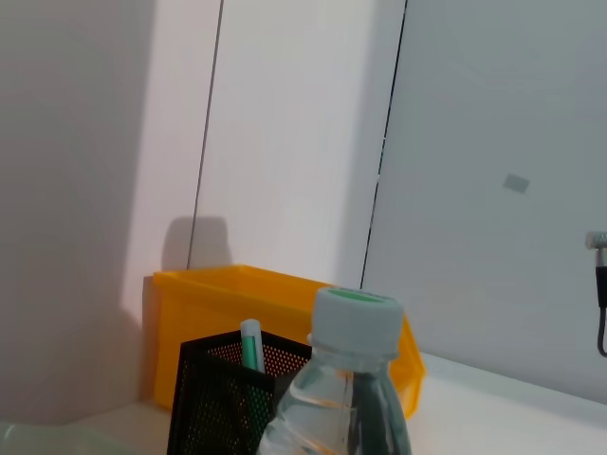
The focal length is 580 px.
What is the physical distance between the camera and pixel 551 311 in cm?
79.5

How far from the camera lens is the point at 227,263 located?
2.028 ft

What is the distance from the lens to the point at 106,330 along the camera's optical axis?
1.610 ft

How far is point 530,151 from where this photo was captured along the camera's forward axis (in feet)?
2.648

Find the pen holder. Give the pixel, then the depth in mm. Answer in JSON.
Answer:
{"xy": [227, 403], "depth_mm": 334}

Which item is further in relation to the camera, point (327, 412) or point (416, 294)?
point (416, 294)

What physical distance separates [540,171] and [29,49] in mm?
658

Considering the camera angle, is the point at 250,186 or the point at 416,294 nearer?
the point at 250,186

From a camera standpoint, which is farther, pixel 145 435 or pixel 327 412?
pixel 145 435

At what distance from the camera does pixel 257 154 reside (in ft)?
2.069

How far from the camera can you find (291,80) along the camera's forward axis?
0.662 m

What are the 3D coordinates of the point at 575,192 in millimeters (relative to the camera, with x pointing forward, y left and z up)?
(781, -373, 49)

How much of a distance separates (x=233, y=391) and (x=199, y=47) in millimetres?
327

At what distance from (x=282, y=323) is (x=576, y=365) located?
51.5cm

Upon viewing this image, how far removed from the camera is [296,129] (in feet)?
2.257

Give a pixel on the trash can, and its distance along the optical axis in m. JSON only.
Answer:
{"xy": [237, 294], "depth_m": 0.472}

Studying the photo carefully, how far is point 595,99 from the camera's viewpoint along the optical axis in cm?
77.0

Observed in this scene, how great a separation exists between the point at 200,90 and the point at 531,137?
494 mm

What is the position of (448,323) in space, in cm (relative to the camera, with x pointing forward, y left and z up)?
(86.3, -22.5, -14.0)
